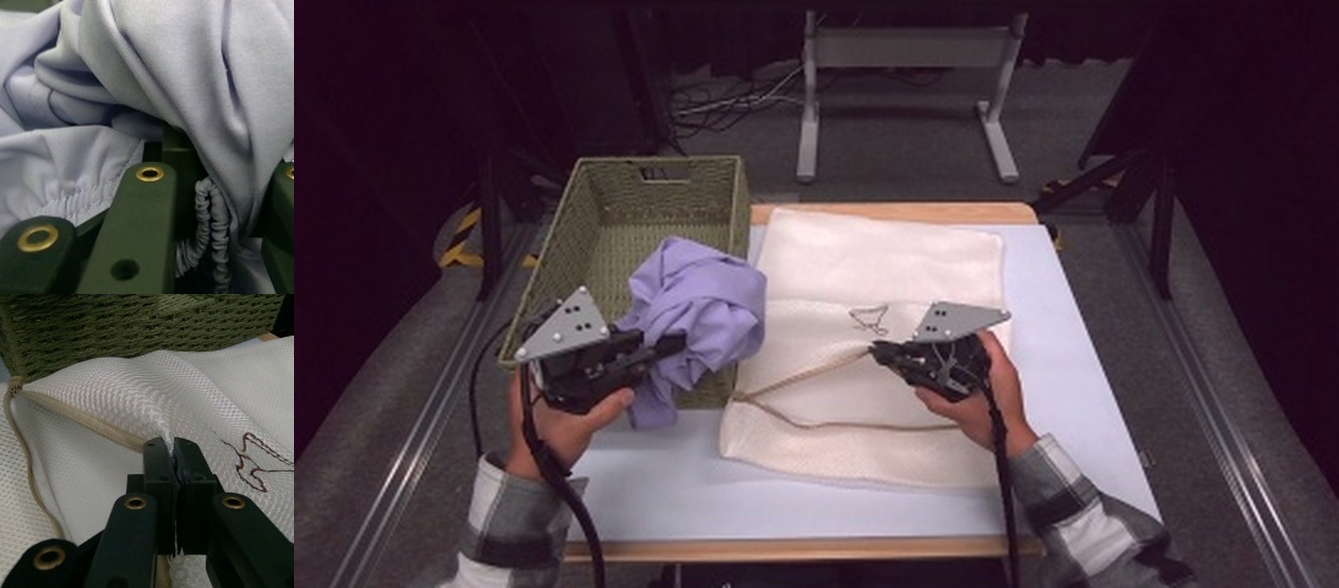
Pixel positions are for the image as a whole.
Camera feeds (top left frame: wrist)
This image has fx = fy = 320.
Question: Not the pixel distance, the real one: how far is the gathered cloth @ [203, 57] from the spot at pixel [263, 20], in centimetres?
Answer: 1.6 centimetres

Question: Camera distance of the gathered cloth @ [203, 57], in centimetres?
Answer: 7.5 centimetres

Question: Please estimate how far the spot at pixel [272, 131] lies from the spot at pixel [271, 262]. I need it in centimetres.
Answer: 3.2 centimetres

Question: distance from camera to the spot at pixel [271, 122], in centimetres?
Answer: 7.5 centimetres

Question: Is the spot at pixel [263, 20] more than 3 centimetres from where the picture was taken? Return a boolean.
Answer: True

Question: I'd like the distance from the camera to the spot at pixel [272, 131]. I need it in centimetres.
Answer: 7.5 centimetres

